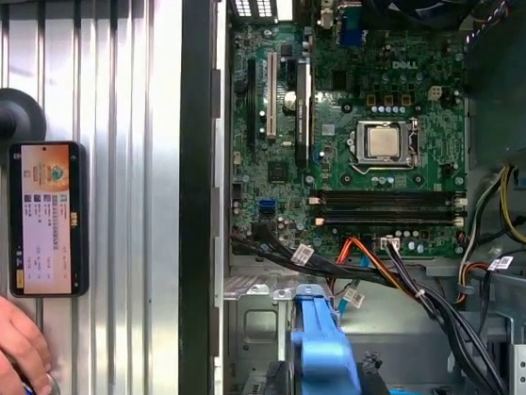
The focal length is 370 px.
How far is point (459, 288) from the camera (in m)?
0.367
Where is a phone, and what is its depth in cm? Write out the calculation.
Location: (47, 219)
Edge pixels: (46, 141), (49, 296)
Size in pixels = √((49 - 46)² + (296 - 141)²) = 155 px
Physical size ≈ 16.5 cm
Distance from the camera = focal length · physical size / size in pixels = 370 · 16.5 / 155 = 39.4 cm
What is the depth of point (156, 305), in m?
0.405
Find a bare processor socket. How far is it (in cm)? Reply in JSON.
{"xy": [384, 141], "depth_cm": 38.5}
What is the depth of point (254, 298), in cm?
40.0
